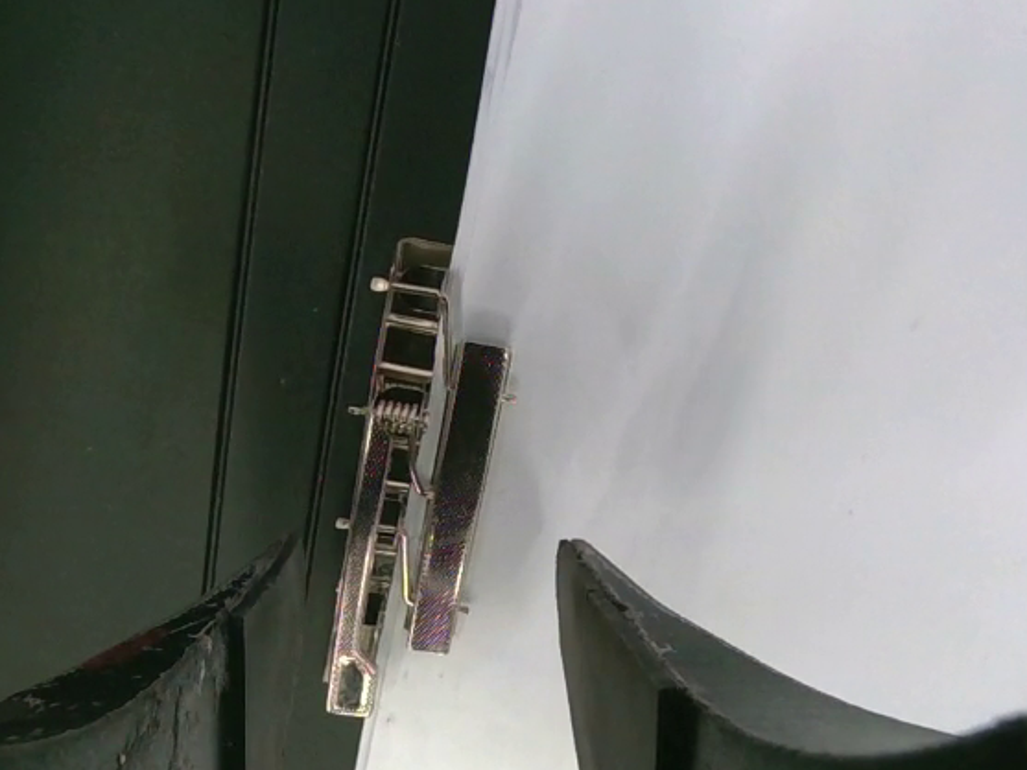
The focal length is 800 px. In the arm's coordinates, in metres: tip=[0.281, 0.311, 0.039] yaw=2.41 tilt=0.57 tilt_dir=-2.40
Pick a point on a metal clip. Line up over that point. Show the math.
Metal clip: at (419, 354)
Where the gripper would land: (425, 516)
Offset right in the image ≈ -0.002 m
Offset up in the image ≈ 0.035 m
Image right, in the arm's axes = (cos(yaw), sin(yaw)) = (cos(2.41), sin(2.41)) = (-0.744, 0.668)
Image up, in the arm's axes = (-sin(yaw), cos(yaw)) = (-0.668, -0.744)
Move = offset right · image right + offset up · image up = -0.002 · (-0.744, 0.668) + 0.035 · (-0.668, -0.744) = (-0.022, -0.027) m
New position = tip + move = (0.281, 0.311) + (-0.022, -0.027) = (0.259, 0.284) m
Length of the move = √((-0.022)² + (-0.027)²) = 0.035 m
Lined up already (within 0.02 m)? 0.035 ≥ 0.02, so no
